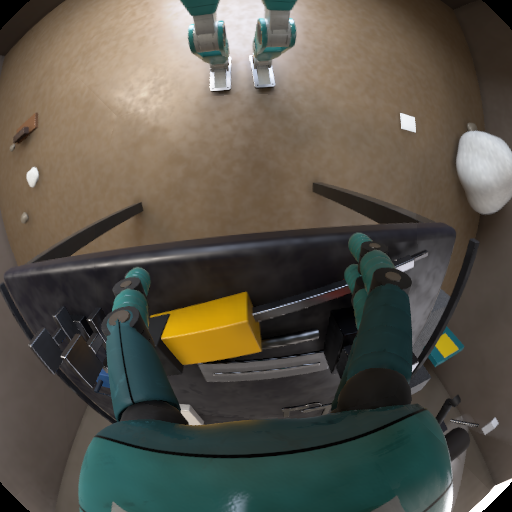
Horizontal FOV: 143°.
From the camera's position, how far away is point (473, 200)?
0.806 metres

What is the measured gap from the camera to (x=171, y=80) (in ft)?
2.241

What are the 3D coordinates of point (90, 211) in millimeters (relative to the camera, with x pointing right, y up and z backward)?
(-978, 263, -921)

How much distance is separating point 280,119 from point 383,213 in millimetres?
687

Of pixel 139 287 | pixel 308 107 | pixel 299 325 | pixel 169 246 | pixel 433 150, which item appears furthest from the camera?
pixel 433 150

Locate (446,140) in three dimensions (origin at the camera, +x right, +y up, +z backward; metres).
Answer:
(1.314, 0.797, -0.817)

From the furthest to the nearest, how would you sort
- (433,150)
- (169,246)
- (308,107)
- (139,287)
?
(433,150), (308,107), (169,246), (139,287)

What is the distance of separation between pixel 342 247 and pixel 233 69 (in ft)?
3.318

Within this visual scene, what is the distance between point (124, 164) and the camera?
0.842 meters

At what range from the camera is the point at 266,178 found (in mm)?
935

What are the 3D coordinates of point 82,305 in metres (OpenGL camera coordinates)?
(-0.277, -0.079, -0.240)

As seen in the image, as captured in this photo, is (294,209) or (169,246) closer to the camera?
(169,246)

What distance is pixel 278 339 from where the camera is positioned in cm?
26.1

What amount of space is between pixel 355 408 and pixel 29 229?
6.611 feet

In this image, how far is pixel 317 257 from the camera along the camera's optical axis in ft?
0.741

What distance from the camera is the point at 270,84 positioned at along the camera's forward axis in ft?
2.349

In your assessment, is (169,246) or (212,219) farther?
(212,219)

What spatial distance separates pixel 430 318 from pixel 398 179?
38.20 inches

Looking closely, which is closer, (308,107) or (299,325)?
(299,325)

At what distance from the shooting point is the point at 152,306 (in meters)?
0.243

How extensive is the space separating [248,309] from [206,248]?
8.0 centimetres

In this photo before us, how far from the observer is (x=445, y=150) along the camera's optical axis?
2.785 feet

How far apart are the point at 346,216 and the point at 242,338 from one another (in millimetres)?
1020
